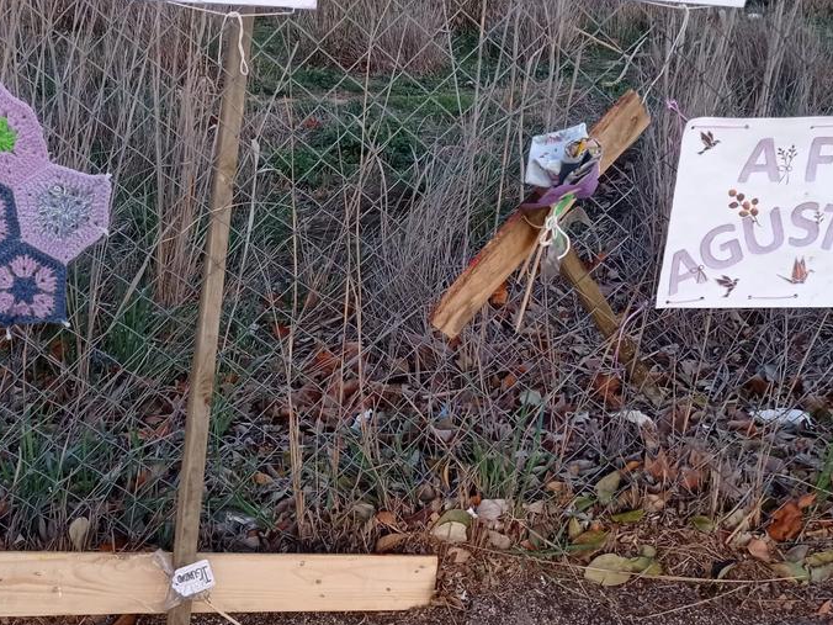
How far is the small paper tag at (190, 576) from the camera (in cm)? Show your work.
Endpoints: (170, 580), (215, 580)
Actual size ≈ 9.4 cm
Size in pixels = 215 − 170 = 45 px
Focal length ≈ 1120 px
Depth = focal length × actual size ÷ size in pixels = 1120 × 9.4 ÷ 45 = 234.0 cm
